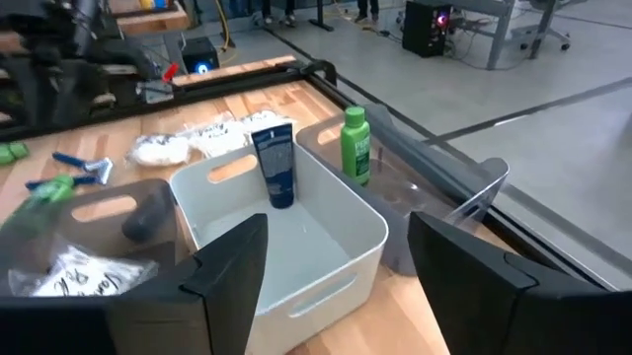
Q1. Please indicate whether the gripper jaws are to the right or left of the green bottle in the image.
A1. left

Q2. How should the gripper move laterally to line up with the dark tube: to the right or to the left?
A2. left

